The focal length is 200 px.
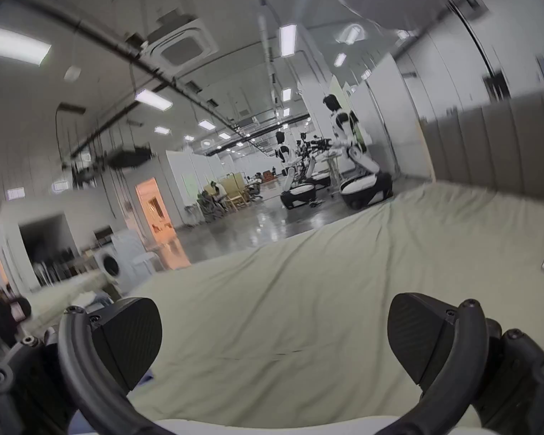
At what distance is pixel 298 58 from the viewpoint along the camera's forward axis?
5127 millimetres

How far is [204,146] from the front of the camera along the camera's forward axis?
8.467 metres

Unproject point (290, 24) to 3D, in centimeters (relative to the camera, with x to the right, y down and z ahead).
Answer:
(35.7, -365.4, 267.5)

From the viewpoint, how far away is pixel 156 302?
0.812 metres

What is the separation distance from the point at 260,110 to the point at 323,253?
9.068 meters

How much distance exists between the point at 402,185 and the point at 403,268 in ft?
8.999

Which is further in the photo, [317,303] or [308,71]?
[308,71]

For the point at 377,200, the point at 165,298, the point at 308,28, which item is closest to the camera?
the point at 165,298

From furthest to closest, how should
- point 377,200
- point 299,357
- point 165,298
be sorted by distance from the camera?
point 377,200
point 165,298
point 299,357

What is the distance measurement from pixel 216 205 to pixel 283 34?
547.8 cm

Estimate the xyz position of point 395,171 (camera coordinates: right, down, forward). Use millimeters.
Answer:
(2176, -766, 3101)

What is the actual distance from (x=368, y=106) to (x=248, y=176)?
608.0cm

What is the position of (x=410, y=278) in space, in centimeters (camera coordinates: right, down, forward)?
(34.5, 15.9, 42.2)

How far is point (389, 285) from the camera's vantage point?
440 millimetres

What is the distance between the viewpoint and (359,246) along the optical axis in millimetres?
703

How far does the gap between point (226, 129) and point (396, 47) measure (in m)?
8.736

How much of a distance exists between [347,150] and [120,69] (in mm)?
6056

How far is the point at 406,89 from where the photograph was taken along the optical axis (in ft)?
6.027

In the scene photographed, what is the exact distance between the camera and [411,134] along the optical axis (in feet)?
7.307

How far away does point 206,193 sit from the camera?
6.639 m

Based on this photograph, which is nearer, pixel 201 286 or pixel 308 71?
pixel 201 286

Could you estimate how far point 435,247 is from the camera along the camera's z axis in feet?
1.538

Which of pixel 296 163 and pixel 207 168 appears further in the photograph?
pixel 207 168
